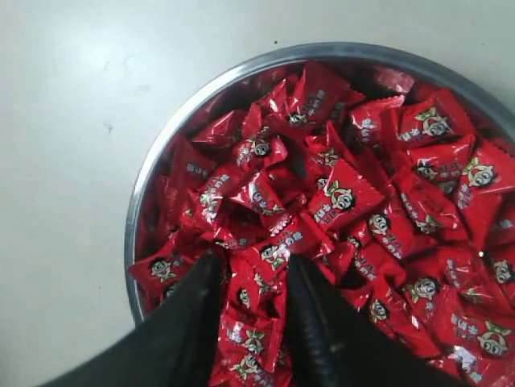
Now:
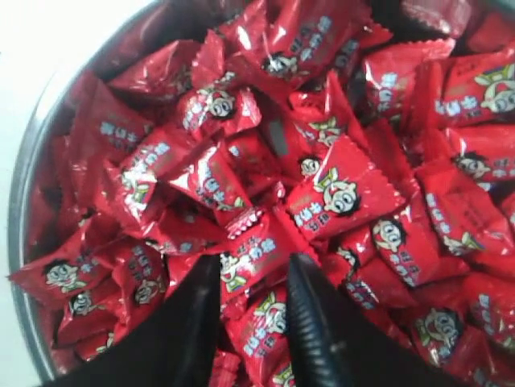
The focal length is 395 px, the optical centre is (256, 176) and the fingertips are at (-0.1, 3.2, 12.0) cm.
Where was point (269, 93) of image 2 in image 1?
[291, 137]
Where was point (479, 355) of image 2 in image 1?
[453, 305]
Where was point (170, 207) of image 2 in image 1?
[231, 216]
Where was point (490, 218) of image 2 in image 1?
[442, 205]
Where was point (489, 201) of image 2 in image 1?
[441, 194]
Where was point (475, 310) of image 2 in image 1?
[446, 273]
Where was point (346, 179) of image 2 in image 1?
[344, 186]
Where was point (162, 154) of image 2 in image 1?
[225, 181]
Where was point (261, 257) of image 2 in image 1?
[293, 243]
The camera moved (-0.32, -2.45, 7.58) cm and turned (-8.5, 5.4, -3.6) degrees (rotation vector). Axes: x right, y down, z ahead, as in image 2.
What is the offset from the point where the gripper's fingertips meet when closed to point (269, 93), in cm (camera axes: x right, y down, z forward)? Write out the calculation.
Match in image 1: (291, 137)
Lens distortion: small
With the camera's turn undone = (291, 137) rotated by (8.5, -5.4, 3.6) degrees = (258, 78)
Disparity in y = 78 - 93 = -15 px
Pixels from centre = 78 - 176 = -98 px
Depth = (focal length * move down - pixels from centre * move ahead) / disparity = (395 * (-2.45) - (-98) * 7.58) / (-15) = (-967.75 - (-742.84)) / (-15) = -224.91 / (-15) = 15.0 cm
Right of the camera = (x - centre x) * depth / focal length = (269 - 256) * 15.0 / 395 = 0.5 cm
Down from the camera = (y - centre y) * depth / focal length = (93 - 176) * 15.0 / 395 = -3.2 cm
Offset = (right, down, depth) - fingertips = (0.5, -3.2, 15.0) - (-0.1, 3.2, 12.0) = (0.6, -6.4, 3.0) cm
Between the fingers? no
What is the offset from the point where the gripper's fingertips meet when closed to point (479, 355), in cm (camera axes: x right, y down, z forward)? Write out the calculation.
Match in image 1: (453, 305)
Lens distortion: small
With the camera's turn undone = (453, 305) rotated by (8.5, -5.4, 3.6) degrees = (396, 249)
Disparity in y = 249 - 355 = -106 px
Pixels from centre = 249 - 176 = 73 px
Depth = (focal length * move down - pixels from centre * move ahead) / disparity = (395 * (-2.45) - 73 * 7.58) / (-106) = (-967.75 - 553.34) / (-106) = -1521.09 / (-106) = 14.3 cm
Right of the camera = (x - centre x) * depth / focal length = (479 - 256) * 14.3 / 395 = 8.1 cm
Down from the camera = (y - centre y) * depth / focal length = (355 - 176) * 14.3 / 395 = 6.5 cm
Offset = (right, down, depth) - fingertips = (8.1, 6.5, 14.3) - (-0.1, 3.2, 12.0) = (8.2, 3.3, 2.3) cm
Between the fingers? no
